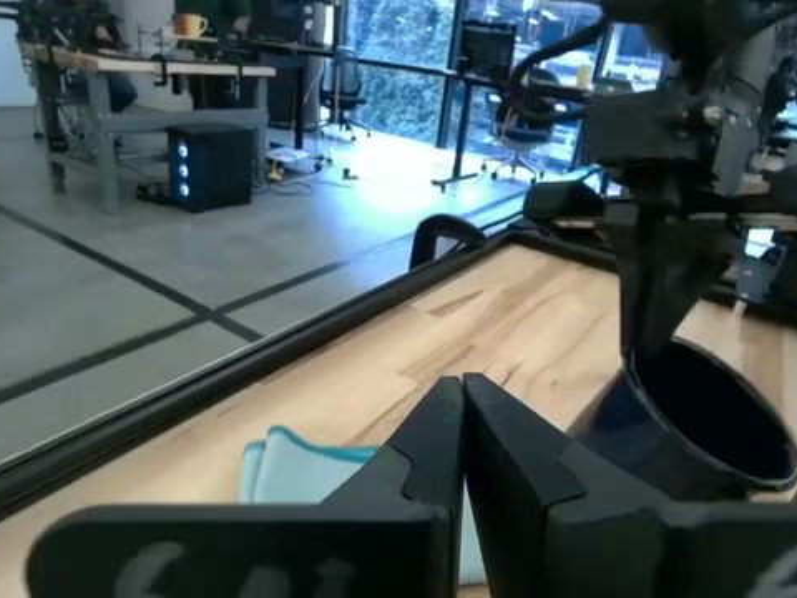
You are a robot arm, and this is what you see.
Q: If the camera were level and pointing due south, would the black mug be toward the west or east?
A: west
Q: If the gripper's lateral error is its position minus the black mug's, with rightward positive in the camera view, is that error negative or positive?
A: negative
